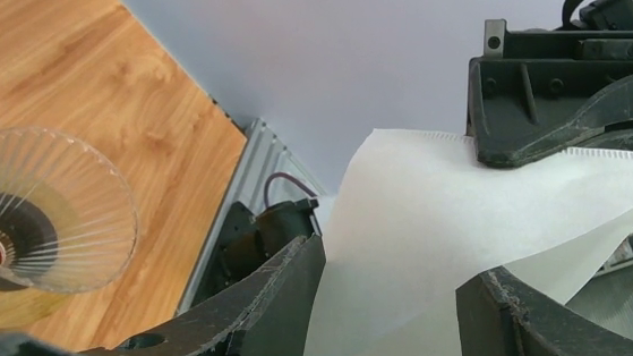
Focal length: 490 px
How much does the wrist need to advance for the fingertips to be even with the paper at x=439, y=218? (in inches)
0.2 inches

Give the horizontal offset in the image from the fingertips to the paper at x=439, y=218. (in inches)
Right 0.7 inches

